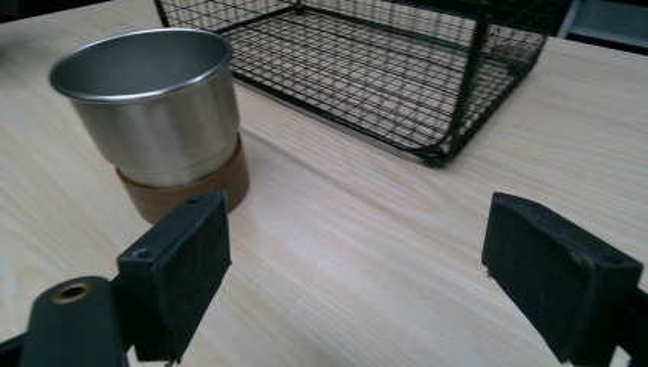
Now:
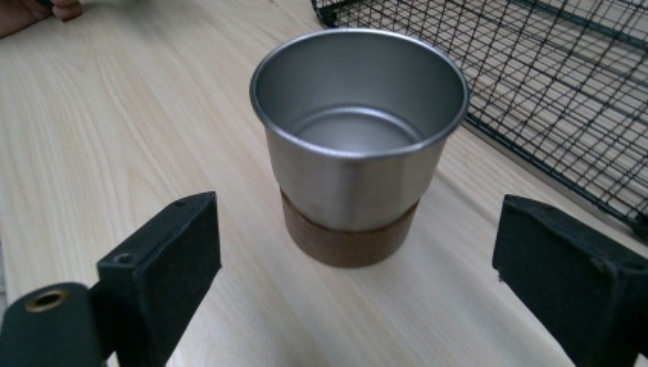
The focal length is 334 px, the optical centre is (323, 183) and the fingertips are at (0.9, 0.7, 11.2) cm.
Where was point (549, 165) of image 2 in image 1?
[364, 127]
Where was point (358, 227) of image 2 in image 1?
[187, 177]
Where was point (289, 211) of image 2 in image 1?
[128, 186]
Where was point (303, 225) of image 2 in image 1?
[143, 194]
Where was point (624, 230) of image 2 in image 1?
[416, 161]
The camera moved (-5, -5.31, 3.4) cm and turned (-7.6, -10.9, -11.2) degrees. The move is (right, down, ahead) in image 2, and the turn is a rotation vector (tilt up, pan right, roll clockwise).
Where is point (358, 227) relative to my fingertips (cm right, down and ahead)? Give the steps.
Same point in image 1: (187, 177)
Lens distortion: small
Corrected for the turn = (187, 177) rotated by (7.6, 10.9, 11.2) degrees = (262, 115)
Disparity in y = 115 - 227 = -112 px
Pixels from centre = 115 - 183 = -68 px
Depth = (focal length × move down - pixels from centre × move ahead) / disparity = (334 × (-5.31) - (-68) × 3.4) / (-112) = (-1773.54 - (-231.2)) / (-112) = -1542.34 / (-112) = 13.8 cm
Right of the camera = (x - centre x) × depth / focal length = (358 - 323) × 13.8 / 334 = 1.4 cm
Down from the camera = (y - centre y) × depth / focal length = (227 - 183) × 13.8 / 334 = 1.8 cm
Offset = (right, down, depth) - fingertips = (1.4, 1.8, 13.8) - (0.9, 0.7, 11.2) = (0.5, 1.1, 2.6) cm
Is that point where the fingertips would close? no
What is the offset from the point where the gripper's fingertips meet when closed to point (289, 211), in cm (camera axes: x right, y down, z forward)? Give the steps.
Same point in image 1: (128, 186)
Lens distortion: small
Corrected for the turn = (128, 186) rotated by (7.6, 10.9, 11.2) degrees = (210, 114)
Disparity in y = 114 - 211 = -97 px
Pixels from centre = 114 - 183 = -69 px
Depth = (focal length × move down - pixels from centre × move ahead) / disparity = (334 × (-5.31) - (-69) × 3.4) / (-97) = (-1773.54 - (-234.6)) / (-97) = -1538.94 / (-97) = 15.9 cm
Right of the camera = (x - centre x) × depth / focal length = (289 - 323) × 15.9 / 334 = -1.6 cm
Down from the camera = (y - centre y) × depth / focal length = (211 - 183) × 15.9 / 334 = 1.3 cm
Offset = (right, down, depth) - fingertips = (-1.6, 1.3, 15.9) - (0.9, 0.7, 11.2) = (-2.5, 0.6, 4.7) cm
Is that point where the fingertips would close? no
